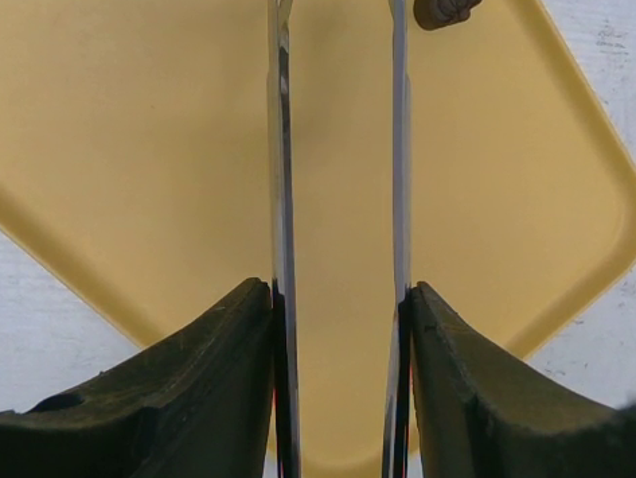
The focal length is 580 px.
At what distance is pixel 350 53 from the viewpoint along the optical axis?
23.9 centimetres

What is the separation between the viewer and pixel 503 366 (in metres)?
0.088

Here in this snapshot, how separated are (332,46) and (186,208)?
0.090 metres

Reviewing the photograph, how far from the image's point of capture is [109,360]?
26.5 centimetres

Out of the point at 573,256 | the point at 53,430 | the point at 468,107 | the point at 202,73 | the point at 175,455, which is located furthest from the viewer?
the point at 573,256

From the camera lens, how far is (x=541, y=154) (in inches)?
10.55

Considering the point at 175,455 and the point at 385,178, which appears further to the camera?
the point at 385,178

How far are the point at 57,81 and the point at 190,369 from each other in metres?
0.176

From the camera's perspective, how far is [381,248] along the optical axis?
0.883 feet

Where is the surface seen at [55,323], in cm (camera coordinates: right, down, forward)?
(-11.1, 3.6, 25.5)

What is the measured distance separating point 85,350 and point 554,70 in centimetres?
24.3

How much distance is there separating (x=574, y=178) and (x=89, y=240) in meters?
0.223

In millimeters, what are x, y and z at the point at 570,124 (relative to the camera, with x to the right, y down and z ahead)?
(120, -54, 265)

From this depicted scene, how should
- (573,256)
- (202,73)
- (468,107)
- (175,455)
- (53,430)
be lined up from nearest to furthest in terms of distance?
(53,430) → (175,455) → (202,73) → (468,107) → (573,256)

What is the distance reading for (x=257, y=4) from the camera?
0.745ft

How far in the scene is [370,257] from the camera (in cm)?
27.0

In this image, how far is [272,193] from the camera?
252 millimetres

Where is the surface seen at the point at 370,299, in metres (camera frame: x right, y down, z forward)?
(0.025, 0.029, 0.277)

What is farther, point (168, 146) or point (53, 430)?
point (168, 146)

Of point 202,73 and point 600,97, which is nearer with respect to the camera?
point 202,73

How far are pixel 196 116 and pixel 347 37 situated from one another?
6.9 centimetres

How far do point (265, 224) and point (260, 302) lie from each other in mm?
132

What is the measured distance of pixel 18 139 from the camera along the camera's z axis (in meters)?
0.229
